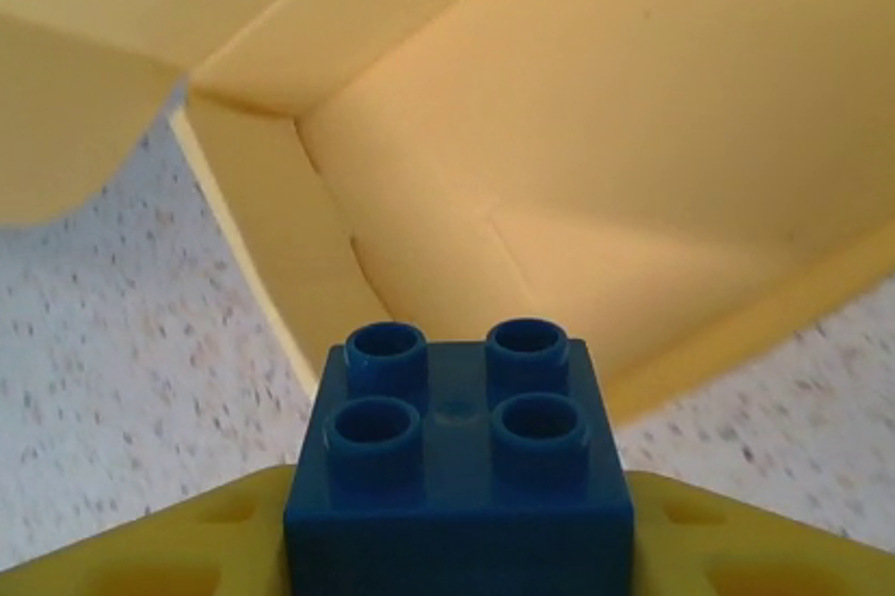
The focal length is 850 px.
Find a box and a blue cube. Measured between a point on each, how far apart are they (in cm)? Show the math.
Box: at (628, 7), depth ≈ 19.6 cm
Blue cube: at (459, 515), depth ≈ 7.4 cm
Difference across the image ≈ 8.3 cm
Depth difference = 19.6 − 7.4 = 12.2 cm
Total distance = √(difference across the image² + depth difference²) = √(8.3² + 12.2²) = 14.8 cm
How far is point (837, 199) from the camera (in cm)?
17.7
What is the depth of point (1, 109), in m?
0.146
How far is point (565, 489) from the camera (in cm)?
7.7
